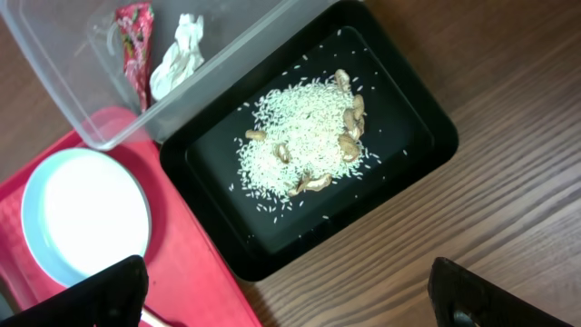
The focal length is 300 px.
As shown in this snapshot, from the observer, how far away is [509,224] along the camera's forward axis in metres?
0.306

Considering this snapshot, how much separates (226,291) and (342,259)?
15.0 cm

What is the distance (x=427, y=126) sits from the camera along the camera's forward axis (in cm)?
30.9

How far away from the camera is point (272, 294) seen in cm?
35.7

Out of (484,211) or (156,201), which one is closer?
(484,211)

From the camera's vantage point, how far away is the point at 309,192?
33.6 cm

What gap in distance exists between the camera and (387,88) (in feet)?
1.029

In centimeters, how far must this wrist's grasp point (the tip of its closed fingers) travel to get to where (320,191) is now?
24.2

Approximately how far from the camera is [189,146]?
0.355m

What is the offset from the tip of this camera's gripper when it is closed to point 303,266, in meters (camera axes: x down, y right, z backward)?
(0.088, 0.019, -0.253)

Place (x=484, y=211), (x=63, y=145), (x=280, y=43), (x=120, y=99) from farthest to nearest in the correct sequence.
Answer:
(x=63, y=145) → (x=120, y=99) → (x=484, y=211) → (x=280, y=43)

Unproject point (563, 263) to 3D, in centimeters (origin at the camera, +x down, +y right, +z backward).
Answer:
(10.4, 28.4, -30.1)

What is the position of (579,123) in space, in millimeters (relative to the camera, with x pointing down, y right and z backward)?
(-38, 288, -288)

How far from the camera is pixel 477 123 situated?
0.994 ft

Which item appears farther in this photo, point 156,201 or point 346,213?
point 156,201

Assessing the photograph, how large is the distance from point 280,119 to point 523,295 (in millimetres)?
321

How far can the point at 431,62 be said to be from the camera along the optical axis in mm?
306

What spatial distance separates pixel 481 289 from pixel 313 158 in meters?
0.262

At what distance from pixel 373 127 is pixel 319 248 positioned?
15.1 cm

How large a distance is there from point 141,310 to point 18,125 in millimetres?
458

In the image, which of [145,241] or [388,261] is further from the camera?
[145,241]

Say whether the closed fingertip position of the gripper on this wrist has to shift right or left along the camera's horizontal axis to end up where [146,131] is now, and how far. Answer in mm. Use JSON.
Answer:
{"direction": "left", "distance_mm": 138}

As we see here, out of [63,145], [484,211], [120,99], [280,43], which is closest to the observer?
[280,43]

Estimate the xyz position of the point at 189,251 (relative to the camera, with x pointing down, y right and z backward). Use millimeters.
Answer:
(111, -123, -368)

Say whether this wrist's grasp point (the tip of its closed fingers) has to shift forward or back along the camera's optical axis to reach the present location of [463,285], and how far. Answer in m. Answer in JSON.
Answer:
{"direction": "back", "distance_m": 0.018}

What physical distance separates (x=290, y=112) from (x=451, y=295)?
270mm

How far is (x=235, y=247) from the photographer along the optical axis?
0.344 meters
